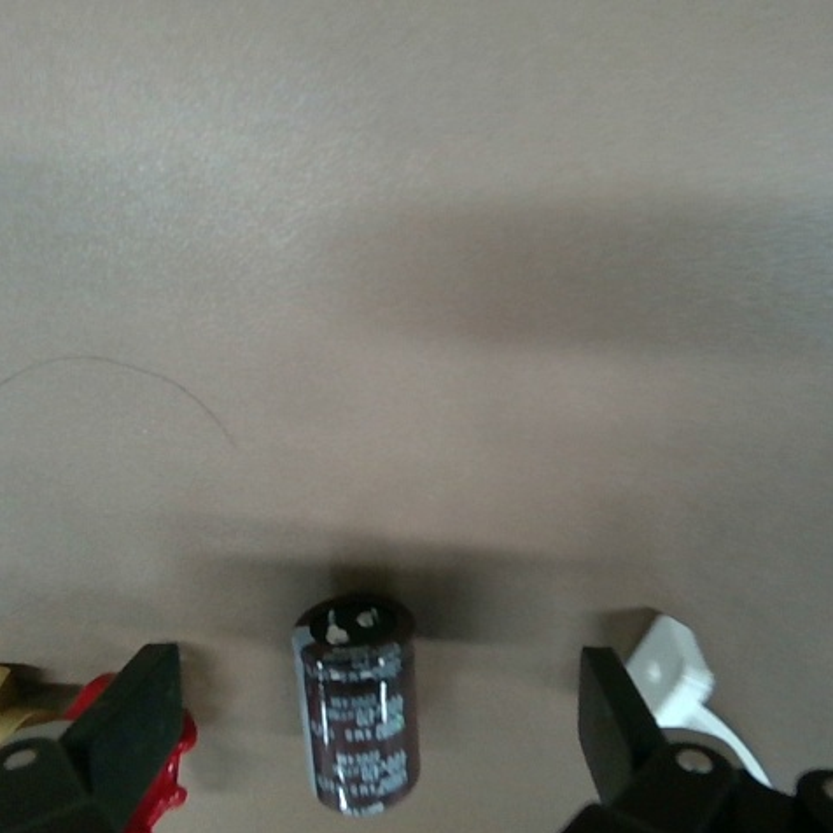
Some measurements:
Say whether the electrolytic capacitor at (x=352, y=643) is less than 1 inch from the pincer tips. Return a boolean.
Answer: True
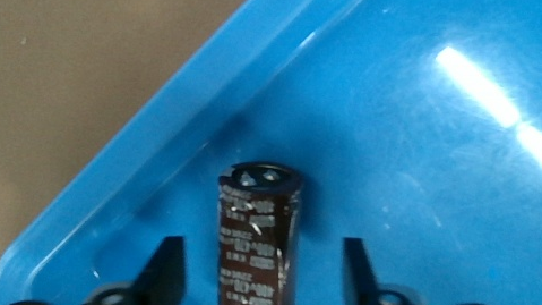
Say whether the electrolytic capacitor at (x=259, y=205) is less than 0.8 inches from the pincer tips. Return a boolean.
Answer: False
